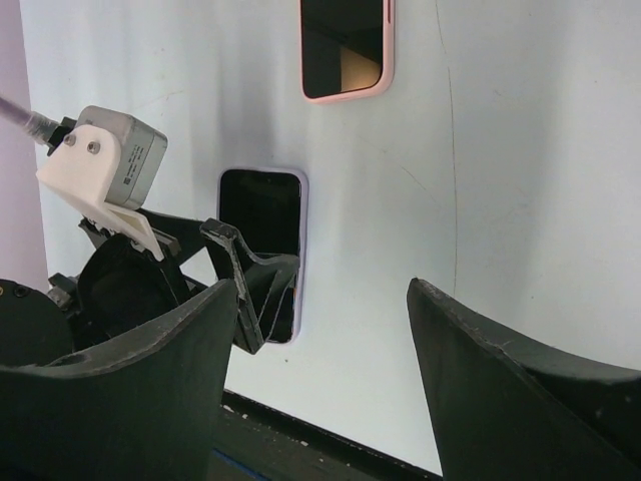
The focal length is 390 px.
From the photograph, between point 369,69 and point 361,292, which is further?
point 361,292

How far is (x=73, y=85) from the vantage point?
538mm

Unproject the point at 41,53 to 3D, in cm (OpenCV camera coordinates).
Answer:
(-42.0, -27.3, 58.7)

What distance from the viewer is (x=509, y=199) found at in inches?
9.27

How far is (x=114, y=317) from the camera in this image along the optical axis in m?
0.215

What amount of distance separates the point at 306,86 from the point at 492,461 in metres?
0.277

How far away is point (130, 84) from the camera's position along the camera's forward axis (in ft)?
1.505

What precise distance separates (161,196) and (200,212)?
0.230ft

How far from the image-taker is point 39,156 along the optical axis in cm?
63.7

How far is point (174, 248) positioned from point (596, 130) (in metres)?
0.239

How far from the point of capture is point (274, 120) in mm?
337

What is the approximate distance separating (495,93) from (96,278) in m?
0.258

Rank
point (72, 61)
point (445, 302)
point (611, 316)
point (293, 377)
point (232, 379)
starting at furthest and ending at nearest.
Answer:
point (72, 61), point (232, 379), point (293, 377), point (611, 316), point (445, 302)

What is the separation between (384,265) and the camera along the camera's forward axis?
290 millimetres

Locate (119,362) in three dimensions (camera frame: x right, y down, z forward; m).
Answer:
(-0.037, 0.023, 0.072)

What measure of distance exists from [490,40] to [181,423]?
0.828 feet

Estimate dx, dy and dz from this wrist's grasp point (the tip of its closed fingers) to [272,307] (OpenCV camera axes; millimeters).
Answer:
(-34, 34, 133)

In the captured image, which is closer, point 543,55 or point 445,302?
point 445,302

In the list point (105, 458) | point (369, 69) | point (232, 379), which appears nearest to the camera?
point (105, 458)

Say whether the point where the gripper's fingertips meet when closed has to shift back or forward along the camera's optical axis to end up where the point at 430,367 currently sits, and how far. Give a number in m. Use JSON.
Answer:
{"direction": "back", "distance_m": 0.031}

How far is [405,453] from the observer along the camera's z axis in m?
0.299

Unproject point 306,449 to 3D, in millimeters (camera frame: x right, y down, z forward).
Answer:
(-13, 195, 353)

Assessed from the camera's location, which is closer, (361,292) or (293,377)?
(361,292)

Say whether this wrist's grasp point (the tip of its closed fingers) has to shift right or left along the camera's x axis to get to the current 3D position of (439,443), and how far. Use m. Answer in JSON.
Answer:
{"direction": "right", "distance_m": 0.035}

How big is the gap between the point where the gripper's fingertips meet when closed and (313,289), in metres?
0.183

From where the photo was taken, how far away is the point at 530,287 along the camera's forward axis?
234 millimetres

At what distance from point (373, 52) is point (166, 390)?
25.0 centimetres
